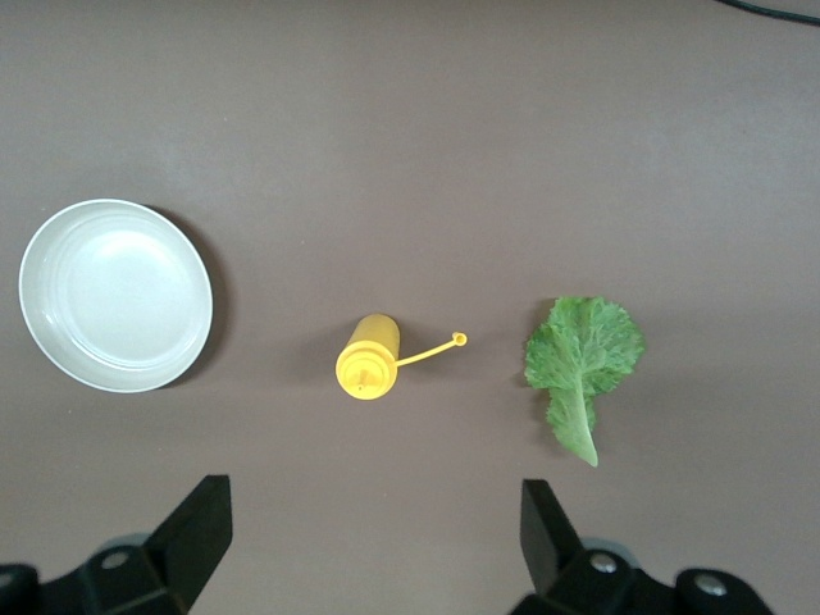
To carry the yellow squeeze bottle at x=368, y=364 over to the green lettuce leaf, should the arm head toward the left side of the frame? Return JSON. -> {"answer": "no"}
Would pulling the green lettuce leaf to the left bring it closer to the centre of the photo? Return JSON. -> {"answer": "yes"}
